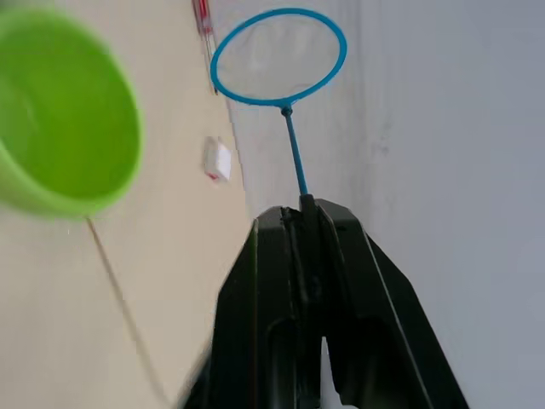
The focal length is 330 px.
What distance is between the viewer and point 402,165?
601 mm

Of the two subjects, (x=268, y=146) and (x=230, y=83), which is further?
(x=268, y=146)

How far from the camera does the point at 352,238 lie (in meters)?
0.070

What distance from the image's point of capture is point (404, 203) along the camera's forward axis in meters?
0.624

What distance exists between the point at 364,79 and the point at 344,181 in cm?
18.7

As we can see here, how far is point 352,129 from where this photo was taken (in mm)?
609

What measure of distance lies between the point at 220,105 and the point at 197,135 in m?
0.103

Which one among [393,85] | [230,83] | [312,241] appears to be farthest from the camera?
[393,85]

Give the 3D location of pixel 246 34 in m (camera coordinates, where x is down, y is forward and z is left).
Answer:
(-0.098, 0.194, 0.015)

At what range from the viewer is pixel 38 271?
0.757ft

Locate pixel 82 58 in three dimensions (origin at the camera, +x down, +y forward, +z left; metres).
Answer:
(-0.093, 0.213, 0.123)

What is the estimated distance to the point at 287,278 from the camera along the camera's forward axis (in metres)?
0.062

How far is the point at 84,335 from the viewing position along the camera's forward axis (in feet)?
0.862

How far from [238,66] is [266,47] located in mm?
21

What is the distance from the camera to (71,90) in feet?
0.728

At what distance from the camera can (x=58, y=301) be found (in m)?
0.244

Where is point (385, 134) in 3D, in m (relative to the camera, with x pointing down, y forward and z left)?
(-0.120, 0.591, -0.200)

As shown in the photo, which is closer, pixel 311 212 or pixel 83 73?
pixel 311 212

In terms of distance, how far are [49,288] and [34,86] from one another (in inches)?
5.47

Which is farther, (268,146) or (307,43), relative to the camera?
(268,146)

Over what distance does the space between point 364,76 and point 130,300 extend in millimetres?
495

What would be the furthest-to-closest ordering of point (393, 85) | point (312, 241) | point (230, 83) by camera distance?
1. point (393, 85)
2. point (230, 83)
3. point (312, 241)

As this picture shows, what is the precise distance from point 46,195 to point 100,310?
0.463 feet
